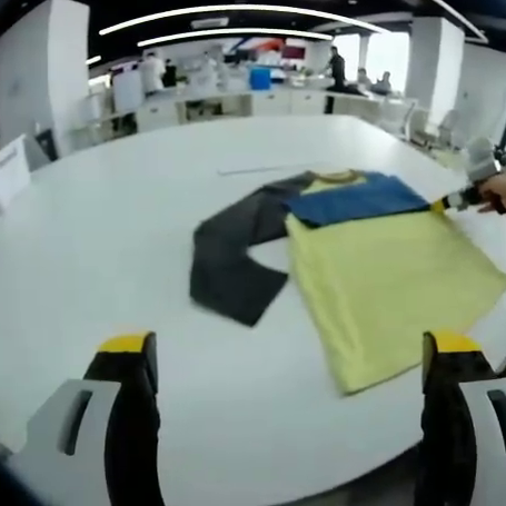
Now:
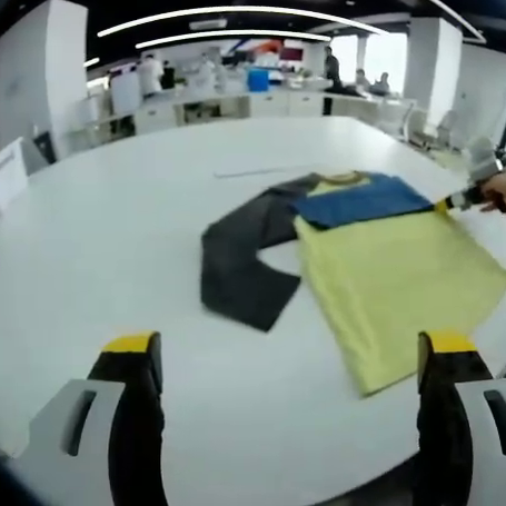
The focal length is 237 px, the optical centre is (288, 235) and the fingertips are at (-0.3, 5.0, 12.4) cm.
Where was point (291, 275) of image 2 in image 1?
[280, 272]
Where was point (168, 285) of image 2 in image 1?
[160, 282]
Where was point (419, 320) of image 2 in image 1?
[413, 320]
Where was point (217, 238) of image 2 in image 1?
[209, 235]
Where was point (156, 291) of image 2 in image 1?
[148, 288]
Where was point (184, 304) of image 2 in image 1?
[174, 300]
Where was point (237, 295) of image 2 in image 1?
[225, 291]
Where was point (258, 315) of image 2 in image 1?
[245, 311]
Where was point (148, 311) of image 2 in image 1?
[141, 309]
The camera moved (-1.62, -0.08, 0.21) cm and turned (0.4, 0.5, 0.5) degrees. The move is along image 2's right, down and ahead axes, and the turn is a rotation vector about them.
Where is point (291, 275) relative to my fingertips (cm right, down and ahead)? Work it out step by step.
In image 1: (280, 272)
Lens distortion: small
With the camera's turn undone = (280, 272) rotated by (-0.4, -0.5, -0.5) degrees = (278, 274)
Parallax in x = 278 − 291 = -13 px
Pixels from centre = 278 − 288 = -10 px
Depth = (focal length × move right − pixels from centre × move ahead) / parallax = (237 × (-1.62) − (-10) × 0.21) / (-13) = (-383.94 − (-2.1)) / (-13) = -381.84 / (-13) = 29.4 cm
Right of the camera = (x − centre x) × depth / focal length = (291 − 288) × 29.4 / 237 = 0.4 cm
Down from the camera = (y − centre y) × depth / focal length = (275 − 235) × 29.4 / 237 = 5.0 cm
Offset = (right, down, depth) − fingertips = (0.4, 5.0, 29.4) − (-0.3, 5.0, 12.4) = (0.7, 0.0, 17.0) cm
Between the fingers? no
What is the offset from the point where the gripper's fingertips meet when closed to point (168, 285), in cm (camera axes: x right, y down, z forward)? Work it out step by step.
In image 1: (160, 282)
Lens distortion: too large to triangulate
Depth ≈ 27.1 cm
Right of the camera ≈ -15.3 cm
Down from the camera ≈ 6.3 cm
Offset = (right, down, depth) − fingertips = (-15.3, 6.3, 27.1) − (-0.3, 5.0, 12.4) = (-15.0, 1.3, 14.7) cm
Between the fingers? no
